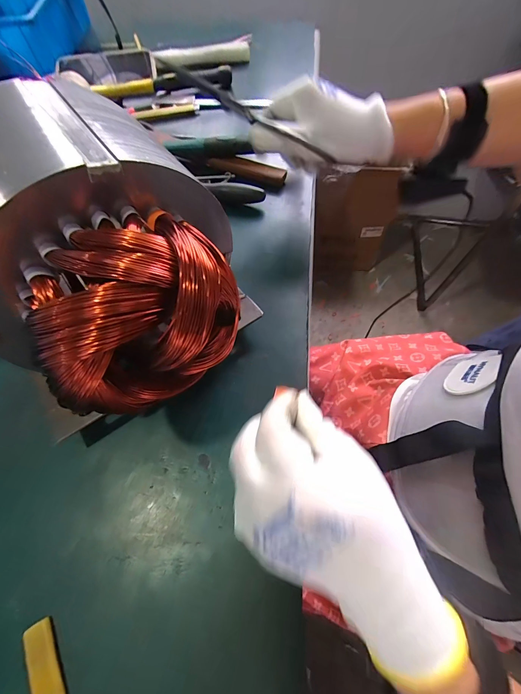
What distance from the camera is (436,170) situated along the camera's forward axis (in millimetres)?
333

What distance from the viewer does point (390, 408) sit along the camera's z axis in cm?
37.1

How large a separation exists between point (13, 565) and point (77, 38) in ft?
3.004

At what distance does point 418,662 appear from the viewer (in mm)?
148

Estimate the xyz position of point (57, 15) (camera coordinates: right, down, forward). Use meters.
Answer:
(-0.377, -0.618, 0.558)

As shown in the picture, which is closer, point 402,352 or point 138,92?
point 402,352

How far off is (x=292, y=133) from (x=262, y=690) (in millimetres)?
424

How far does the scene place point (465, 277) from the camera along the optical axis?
125.4 cm

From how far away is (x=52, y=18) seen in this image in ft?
1.760

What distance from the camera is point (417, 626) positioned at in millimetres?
149

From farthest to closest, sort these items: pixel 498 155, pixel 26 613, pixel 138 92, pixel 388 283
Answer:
pixel 388 283 → pixel 138 92 → pixel 498 155 → pixel 26 613

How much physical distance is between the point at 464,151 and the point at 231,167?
0.900ft

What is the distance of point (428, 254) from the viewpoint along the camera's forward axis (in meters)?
1.405

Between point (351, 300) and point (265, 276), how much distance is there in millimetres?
960

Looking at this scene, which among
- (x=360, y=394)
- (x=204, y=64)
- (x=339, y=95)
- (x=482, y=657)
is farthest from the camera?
(x=204, y=64)

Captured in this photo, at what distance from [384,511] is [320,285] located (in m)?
1.154

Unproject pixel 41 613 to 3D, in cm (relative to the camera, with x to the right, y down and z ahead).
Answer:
(-14.8, 18.0, 20.3)

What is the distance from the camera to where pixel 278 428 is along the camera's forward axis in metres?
0.180

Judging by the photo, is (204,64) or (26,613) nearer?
(26,613)

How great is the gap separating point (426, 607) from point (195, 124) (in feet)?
2.127

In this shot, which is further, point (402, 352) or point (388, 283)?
point (388, 283)

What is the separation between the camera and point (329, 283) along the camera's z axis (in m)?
1.269

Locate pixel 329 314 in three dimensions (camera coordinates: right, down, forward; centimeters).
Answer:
(28.1, -13.4, 122.7)
